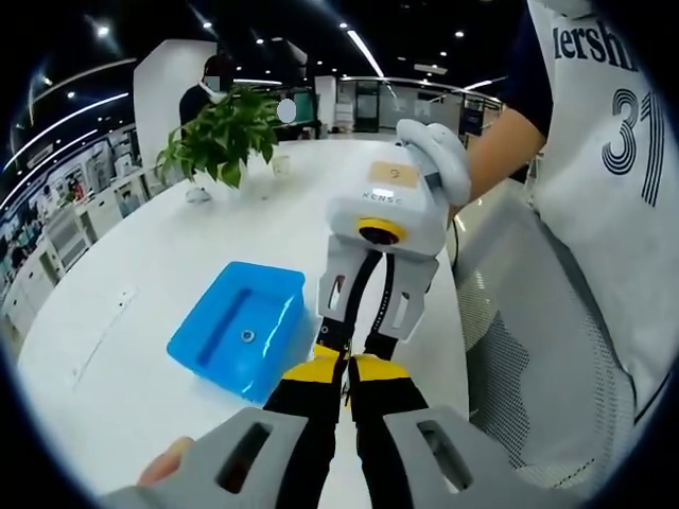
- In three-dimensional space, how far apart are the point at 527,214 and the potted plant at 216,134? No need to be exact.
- 0.65 m
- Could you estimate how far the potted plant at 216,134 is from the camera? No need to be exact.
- 0.42 m
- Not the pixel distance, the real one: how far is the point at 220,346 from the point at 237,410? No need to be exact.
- 0.09 m
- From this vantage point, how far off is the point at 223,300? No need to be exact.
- 0.27 m
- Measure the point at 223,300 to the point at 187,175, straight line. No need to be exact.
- 0.49 m
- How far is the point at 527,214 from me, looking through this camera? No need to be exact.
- 0.24 m
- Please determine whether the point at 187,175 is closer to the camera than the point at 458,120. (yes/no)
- yes
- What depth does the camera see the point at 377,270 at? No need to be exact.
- 0.37 m
